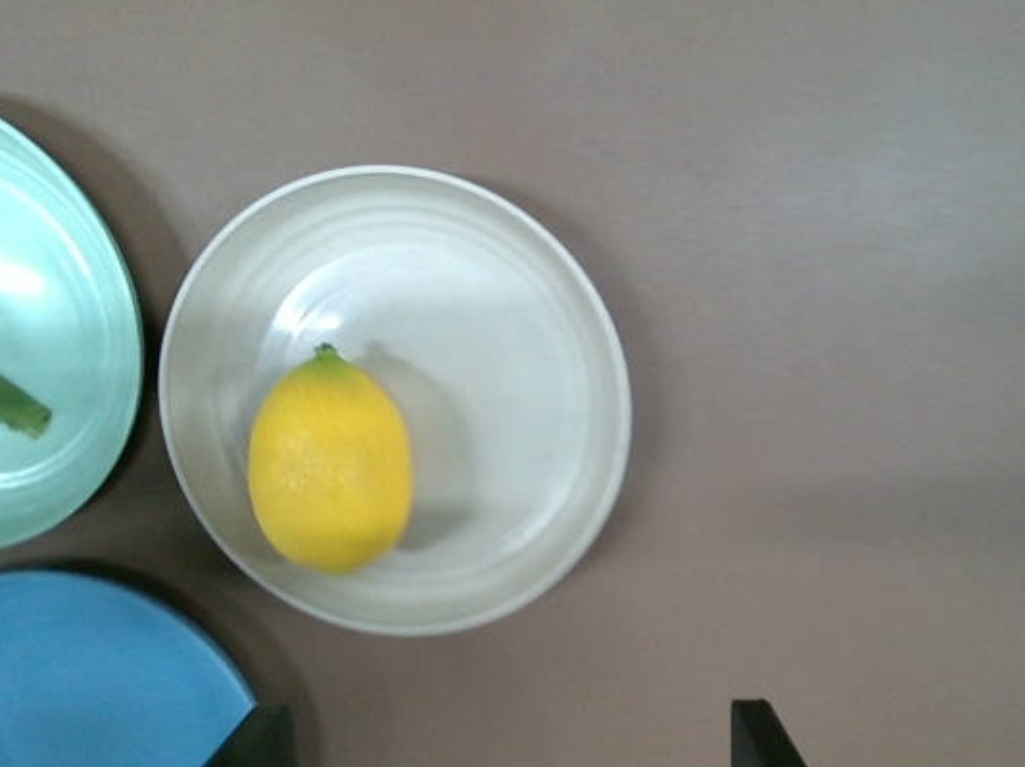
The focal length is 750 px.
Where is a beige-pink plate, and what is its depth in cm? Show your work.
Position in the image: (501, 346)
Edge pixels: (160, 400), (630, 400)
Span in pixels = 630 - 160 = 470 px
True span ≈ 19.8 cm
Depth = focal length × true span / span in pixels = 750 × 19.8 / 470 = 31.6 cm
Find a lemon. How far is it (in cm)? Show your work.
Position in the image: (331, 463)
Edge pixels: (263, 403), (400, 540)
Span in pixels = √((400 - 263)² + (540 - 403)²) = 194 px
True span ≈ 7.4 cm
Depth = focal length × true span / span in pixels = 750 × 7.4 / 194 = 28.6 cm
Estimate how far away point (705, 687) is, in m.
0.348
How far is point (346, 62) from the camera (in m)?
0.300
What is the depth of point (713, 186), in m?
0.302
